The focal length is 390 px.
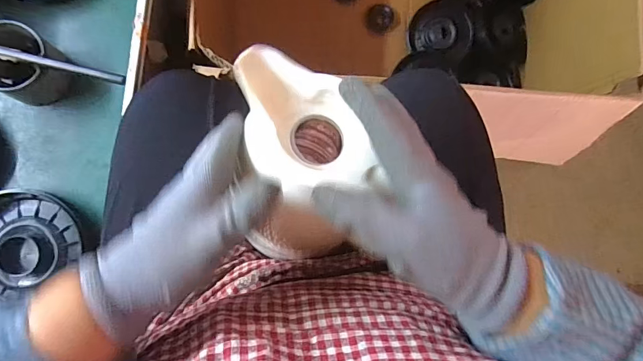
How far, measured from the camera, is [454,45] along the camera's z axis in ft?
2.83

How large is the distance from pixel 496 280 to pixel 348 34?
80.5 centimetres

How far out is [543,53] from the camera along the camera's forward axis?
82.3 cm

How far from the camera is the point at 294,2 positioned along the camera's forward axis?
89.4 centimetres

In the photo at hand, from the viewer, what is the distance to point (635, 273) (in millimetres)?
1309

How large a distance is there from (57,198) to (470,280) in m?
0.44

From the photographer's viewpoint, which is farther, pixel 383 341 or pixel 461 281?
pixel 383 341

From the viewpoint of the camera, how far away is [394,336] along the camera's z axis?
0.789 feet

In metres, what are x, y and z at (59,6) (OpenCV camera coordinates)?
(-0.312, -0.208, 0.468)

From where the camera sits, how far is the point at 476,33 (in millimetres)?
847

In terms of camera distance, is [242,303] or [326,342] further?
[242,303]

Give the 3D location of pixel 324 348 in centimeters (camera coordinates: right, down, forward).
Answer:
(0.2, 10.4, 24.2)

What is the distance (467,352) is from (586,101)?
1.723 feet

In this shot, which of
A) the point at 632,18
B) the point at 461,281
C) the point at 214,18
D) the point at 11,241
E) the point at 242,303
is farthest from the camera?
the point at 214,18

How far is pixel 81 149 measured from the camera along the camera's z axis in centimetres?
46.3

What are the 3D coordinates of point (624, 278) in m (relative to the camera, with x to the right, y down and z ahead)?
(1.032, 0.336, 1.321)

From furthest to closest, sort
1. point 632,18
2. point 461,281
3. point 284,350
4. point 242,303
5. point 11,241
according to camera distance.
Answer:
point 632,18 > point 11,241 > point 242,303 > point 284,350 > point 461,281

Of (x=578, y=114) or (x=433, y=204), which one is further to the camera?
(x=578, y=114)

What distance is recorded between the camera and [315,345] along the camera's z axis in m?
0.24

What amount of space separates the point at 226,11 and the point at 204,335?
0.77 meters

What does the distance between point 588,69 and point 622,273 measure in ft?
3.06

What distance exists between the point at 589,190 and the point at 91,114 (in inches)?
57.75

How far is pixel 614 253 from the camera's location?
1281 mm
